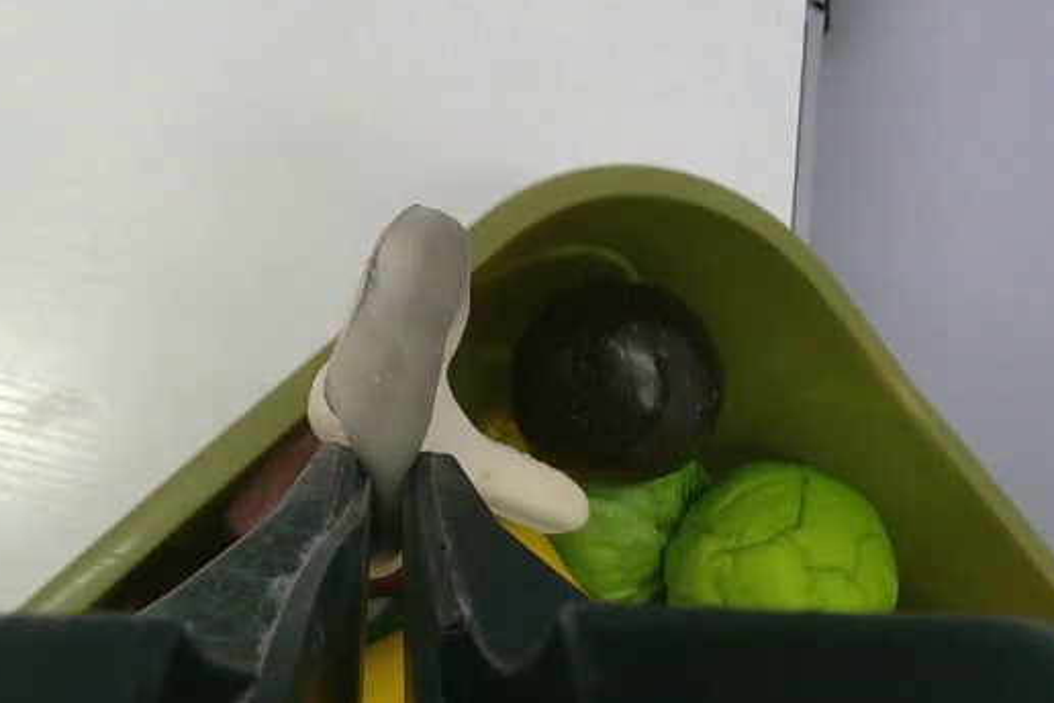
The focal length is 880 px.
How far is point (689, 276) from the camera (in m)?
0.270
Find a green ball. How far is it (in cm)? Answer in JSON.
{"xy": [779, 546], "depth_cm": 26.2}
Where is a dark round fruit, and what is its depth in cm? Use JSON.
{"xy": [615, 364], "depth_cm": 25.5}
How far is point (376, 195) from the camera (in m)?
0.396
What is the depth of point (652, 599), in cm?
29.8
